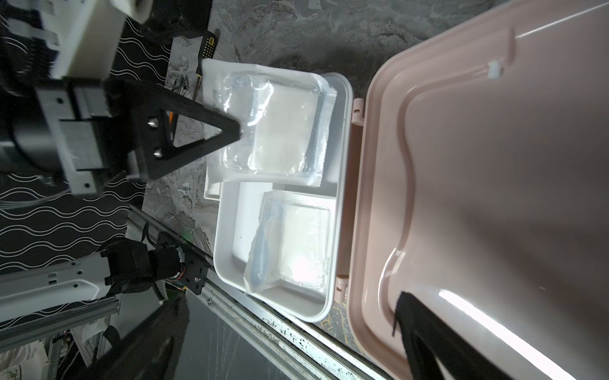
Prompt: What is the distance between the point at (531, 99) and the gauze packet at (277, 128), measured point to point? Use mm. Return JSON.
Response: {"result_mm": 169}

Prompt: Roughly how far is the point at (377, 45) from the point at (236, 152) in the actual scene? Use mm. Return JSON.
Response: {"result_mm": 265}

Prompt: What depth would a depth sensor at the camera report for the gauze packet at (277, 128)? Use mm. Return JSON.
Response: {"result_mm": 194}

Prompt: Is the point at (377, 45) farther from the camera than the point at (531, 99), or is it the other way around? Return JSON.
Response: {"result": "point at (377, 45)"}

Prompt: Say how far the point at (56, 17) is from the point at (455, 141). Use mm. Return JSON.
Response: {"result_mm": 267}

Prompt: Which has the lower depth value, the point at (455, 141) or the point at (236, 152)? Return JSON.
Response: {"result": "point at (455, 141)"}

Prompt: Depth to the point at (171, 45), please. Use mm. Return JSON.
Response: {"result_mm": 658}

